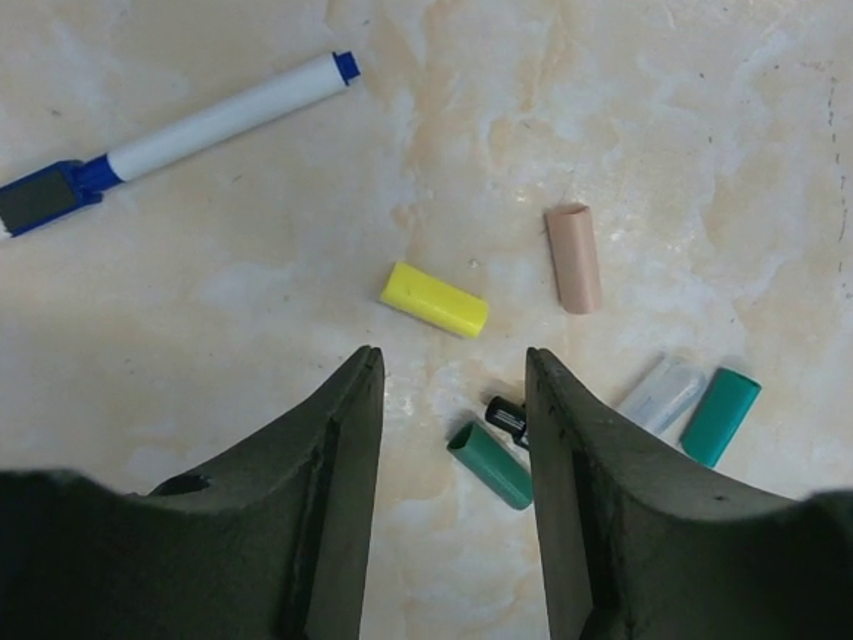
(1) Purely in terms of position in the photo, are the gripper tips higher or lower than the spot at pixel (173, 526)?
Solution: higher
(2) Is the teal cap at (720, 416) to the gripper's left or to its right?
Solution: right
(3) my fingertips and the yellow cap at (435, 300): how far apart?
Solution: around 3.9 cm
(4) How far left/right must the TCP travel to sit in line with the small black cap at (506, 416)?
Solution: 1.6 cm to the right
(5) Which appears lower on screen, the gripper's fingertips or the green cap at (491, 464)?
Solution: the green cap at (491, 464)
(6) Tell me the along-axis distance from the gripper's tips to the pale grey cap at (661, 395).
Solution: around 2.0 cm
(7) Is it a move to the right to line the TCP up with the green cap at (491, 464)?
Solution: yes
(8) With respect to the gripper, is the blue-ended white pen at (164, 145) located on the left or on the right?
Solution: left
